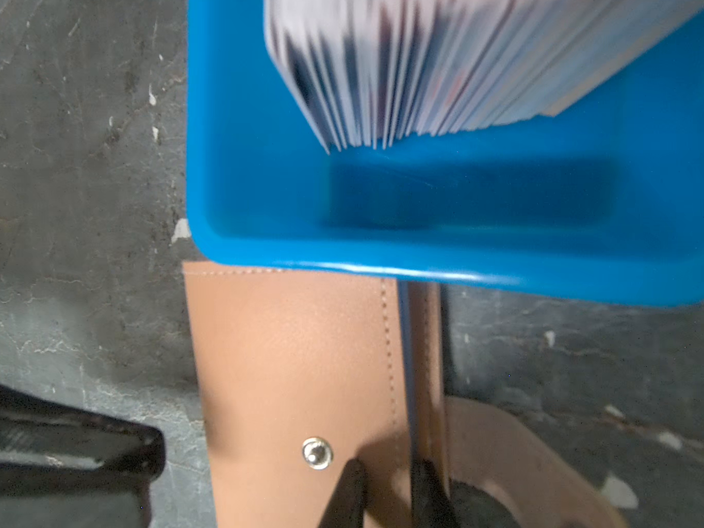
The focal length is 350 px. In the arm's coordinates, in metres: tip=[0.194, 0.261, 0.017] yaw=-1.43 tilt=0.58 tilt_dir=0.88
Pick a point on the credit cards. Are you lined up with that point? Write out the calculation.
Credit cards: pixel (452, 49)
Where the gripper would land: (396, 476)
Gap right in the picture ~ 0.024 m
Gap up in the picture ~ 0.084 m
Picture right, in the arm's axes = (cos(yaw), sin(yaw)) = (cos(-1.43), sin(-1.43)) = (0.140, -0.990)
Picture up, in the arm's axes = (-sin(yaw), cos(yaw)) = (0.990, 0.140)
Move = gap right * picture right + gap up * picture up = 0.024 * (0.140, -0.990) + 0.084 * (0.990, 0.140) = (0.087, -0.012) m
New position = tip + move = (0.194, 0.261) + (0.087, -0.012) = (0.281, 0.249) m
Length of the move = sqrt(0.087**2 + (-0.012)**2) = 0.088 m
Lined up (within 0.02 m)? 0.088 >= 0.02, so no
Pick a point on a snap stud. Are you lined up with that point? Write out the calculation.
Snap stud: pixel (316, 452)
Where the gripper would land: (396, 476)
Gap right in the picture ~ -0.023 m
Gap up in the picture ~ 0.004 m
Picture right, in the arm's axes = (cos(yaw), sin(yaw)) = (cos(-1.43), sin(-1.43)) = (0.140, -0.990)
Picture up, in the arm's axes = (-sin(yaw), cos(yaw)) = (0.990, 0.140)
Move = gap right * picture right + gap up * picture up = -0.023 * (0.140, -0.990) + 0.004 * (0.990, 0.140) = (0.001, 0.023) m
New position = tip + move = (0.194, 0.261) + (0.001, 0.023) = (0.195, 0.284) m
Length of the move = sqrt(0.001**2 + 0.023**2) = 0.023 m
Lined up (within 0.02 m)? 0.023 >= 0.02, so no
